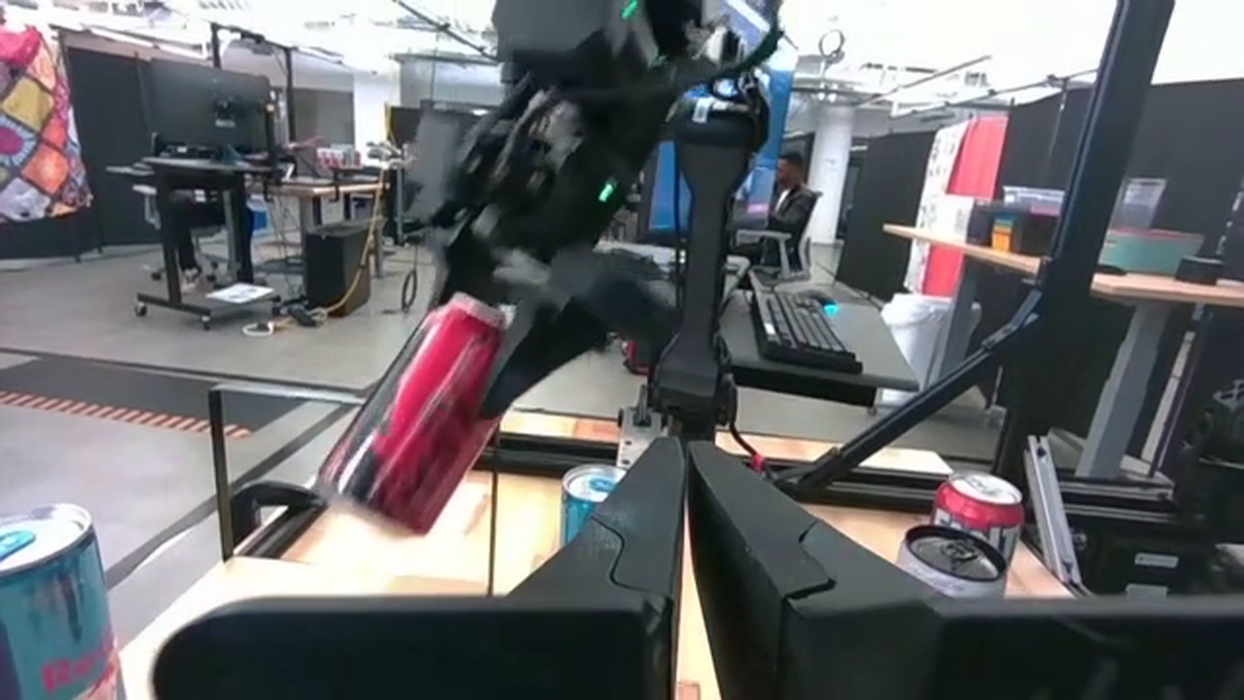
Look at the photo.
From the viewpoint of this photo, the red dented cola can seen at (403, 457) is 12.2 inches away.
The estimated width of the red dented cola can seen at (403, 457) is 2.5 inches.
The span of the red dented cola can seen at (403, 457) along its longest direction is 4.7 inches.
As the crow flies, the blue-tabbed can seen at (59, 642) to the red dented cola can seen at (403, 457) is 6.0 inches.
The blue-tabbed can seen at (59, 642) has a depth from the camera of 10.2 inches.
